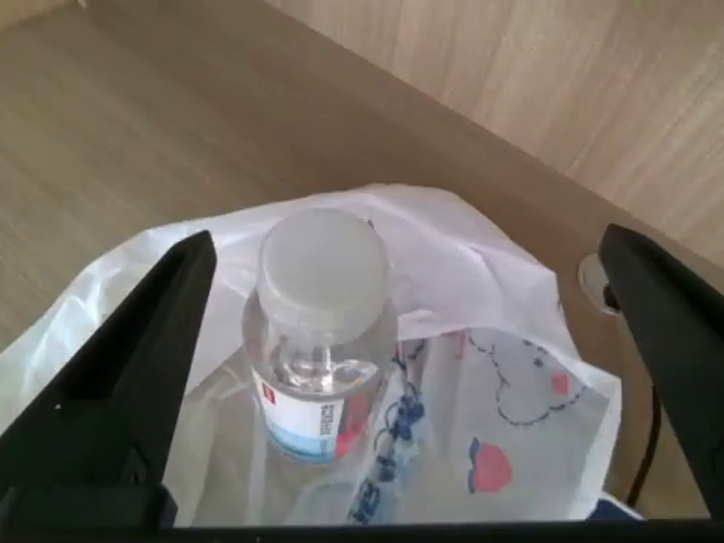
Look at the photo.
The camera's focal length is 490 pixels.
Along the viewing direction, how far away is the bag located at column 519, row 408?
11.4 inches.

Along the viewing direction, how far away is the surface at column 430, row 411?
12.4 inches.

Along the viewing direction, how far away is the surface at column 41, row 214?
15.4 inches.

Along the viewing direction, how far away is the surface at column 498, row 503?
10.6 inches.

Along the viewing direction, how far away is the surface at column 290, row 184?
17.2 inches.

